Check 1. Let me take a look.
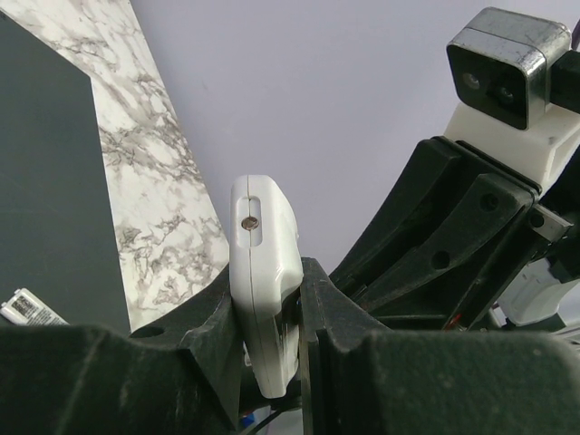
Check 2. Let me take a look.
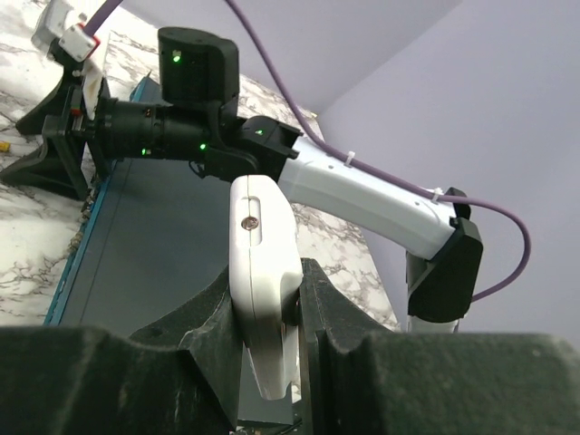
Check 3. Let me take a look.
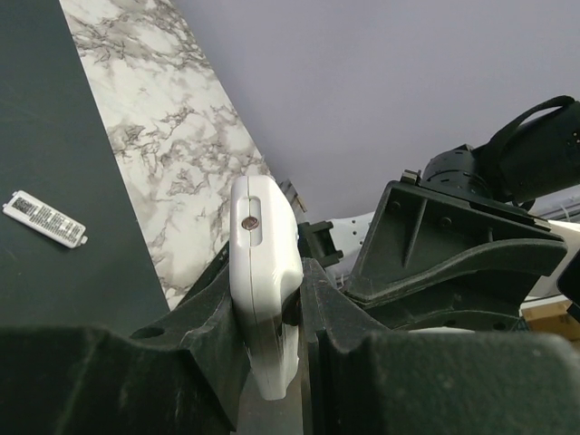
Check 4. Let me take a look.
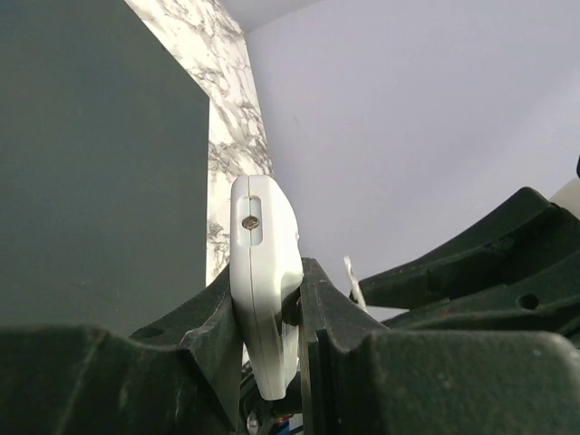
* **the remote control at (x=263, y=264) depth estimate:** 3.8 inches
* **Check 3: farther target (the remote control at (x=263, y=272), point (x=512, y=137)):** point (x=512, y=137)
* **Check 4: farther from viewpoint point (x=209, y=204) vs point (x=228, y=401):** point (x=209, y=204)
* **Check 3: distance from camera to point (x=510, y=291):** 8.5 inches
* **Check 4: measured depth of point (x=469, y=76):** 29.3 inches
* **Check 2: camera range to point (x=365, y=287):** 32.7 inches
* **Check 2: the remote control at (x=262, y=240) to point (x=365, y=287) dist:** 30.1 inches
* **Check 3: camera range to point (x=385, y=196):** 8.2 inches
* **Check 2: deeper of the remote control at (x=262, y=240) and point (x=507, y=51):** point (x=507, y=51)
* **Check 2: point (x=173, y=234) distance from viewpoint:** 17.1 inches
